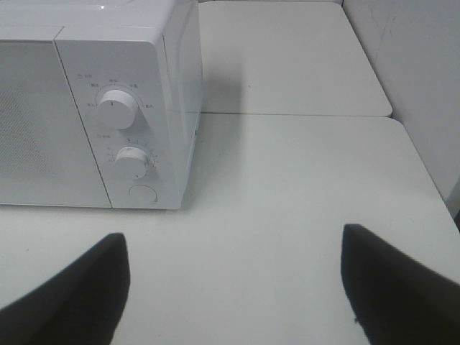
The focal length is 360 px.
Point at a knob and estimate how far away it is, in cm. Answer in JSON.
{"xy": [117, 107], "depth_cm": 34.2}
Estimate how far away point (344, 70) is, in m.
0.80
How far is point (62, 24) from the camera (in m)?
0.33
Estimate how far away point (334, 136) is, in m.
0.63
